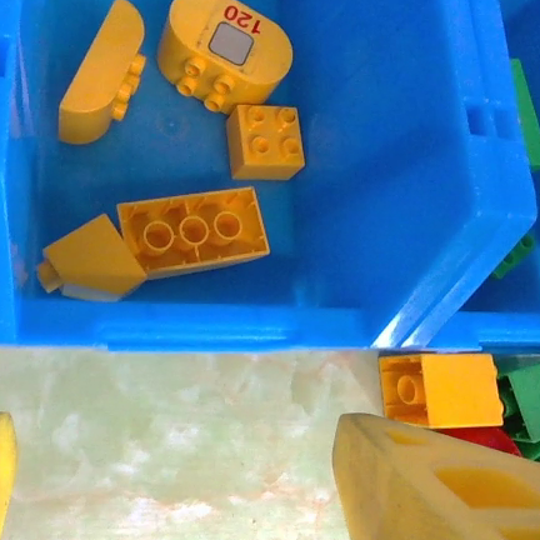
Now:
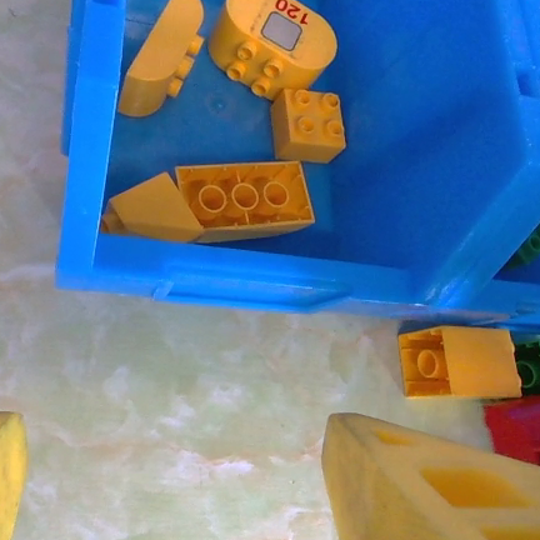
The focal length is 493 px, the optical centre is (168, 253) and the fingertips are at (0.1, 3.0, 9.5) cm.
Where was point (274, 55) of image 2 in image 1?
[223, 71]
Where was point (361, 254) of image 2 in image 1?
[320, 288]
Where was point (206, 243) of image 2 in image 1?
[154, 282]
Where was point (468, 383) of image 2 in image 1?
[447, 412]
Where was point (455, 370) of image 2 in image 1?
[434, 399]
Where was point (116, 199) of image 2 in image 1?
[51, 248]
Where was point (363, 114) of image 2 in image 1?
[323, 128]
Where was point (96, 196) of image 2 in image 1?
[6, 276]
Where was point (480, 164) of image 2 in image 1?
[437, 202]
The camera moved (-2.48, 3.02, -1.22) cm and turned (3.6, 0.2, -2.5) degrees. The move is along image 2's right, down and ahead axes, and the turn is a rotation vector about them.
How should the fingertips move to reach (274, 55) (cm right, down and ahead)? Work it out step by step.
In image 1: (223, 71)
Lens distortion: small
With the camera's turn undone = (223, 71) rotated by (-3.6, -0.2, 2.5) degrees = (227, 108)
Disparity in y = 108 - 55 = 53 px
Pixels from centre = 108 - 253 = -145 px
Depth = (focal length * move down - pixels from centre * move ahead) / disparity = (493 * 3.02 - (-145) * (-1.22)) / 53 = (1488.86 - 176.9) / 53 = 1311.96 / 53 = 24.8 cm
Right of the camera = (x - centre x) * depth / focal length = (274 - 168) * 24.8 / 493 = 5.3 cm
Down from the camera = (y - centre y) * depth / focal length = (55 - 253) * 24.8 / 493 = -10.0 cm
From the fingertips = (right, down, depth) - fingertips = (5.3, -10.0, 24.8) - (0.1, 3.0, 9.5) = (5.2, -13.0, 15.3) cm
If I closed now, would that point be between the fingertips? no
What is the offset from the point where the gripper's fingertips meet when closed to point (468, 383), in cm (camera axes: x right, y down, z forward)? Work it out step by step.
In image 1: (447, 412)
Lens distortion: small
With the camera's turn undone = (447, 412) rotated by (-3.6, -0.2, 2.5) degrees = (443, 459)
Disparity in y = 459 - 383 = 76 px
Pixels from centre = 459 - 253 = 206 px
Depth = (focal length * move down - pixels from centre * move ahead) / disparity = (493 * 3.02 - 206 * (-1.22)) / 76 = (1488.86 - (-251.32)) / 76 = 1740.18 / 76 = 22.9 cm
Right of the camera ~ 14.1 cm
Down from the camera ~ 6.1 cm
From the fingertips = (right, down, depth) - fingertips = (14.1, 6.1, 22.9) - (0.1, 3.0, 9.5) = (14.0, 3.1, 13.4) cm
If I closed now, would that point be between the fingertips? no
